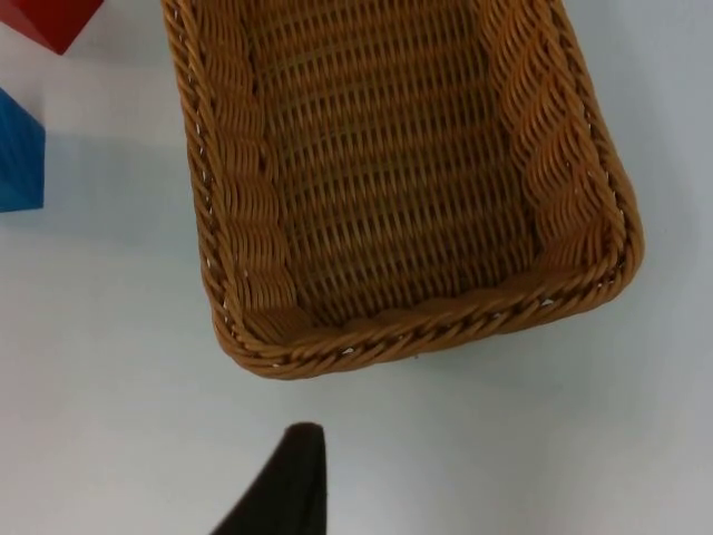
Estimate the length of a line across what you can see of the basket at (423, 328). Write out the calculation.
True span ≈ 19.0 cm
Edge pixels: (193, 195), (609, 133)
Span in pixels = √((609 - 193)² + (195 - 133)²) = 421 px
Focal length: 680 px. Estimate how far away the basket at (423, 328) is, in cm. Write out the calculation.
Depth = focal length · true span / span in pixels = 680 · 19.0 / 421 = 30.7 cm
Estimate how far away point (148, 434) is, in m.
0.348
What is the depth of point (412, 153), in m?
0.367
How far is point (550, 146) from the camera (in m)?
0.332
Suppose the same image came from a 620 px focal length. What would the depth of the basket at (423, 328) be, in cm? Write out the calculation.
Depth = focal length · true span / span in pixels = 620 · 19.0 / 421 = 28.0 cm
